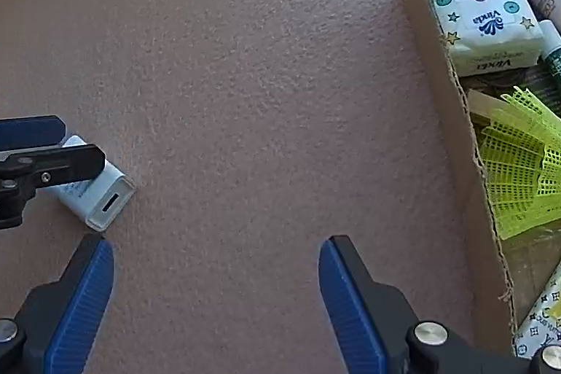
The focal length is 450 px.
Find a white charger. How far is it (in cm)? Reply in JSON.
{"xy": [96, 200], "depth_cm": 23.9}
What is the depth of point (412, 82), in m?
0.22
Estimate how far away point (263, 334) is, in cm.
19.7
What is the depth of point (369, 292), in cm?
8.7
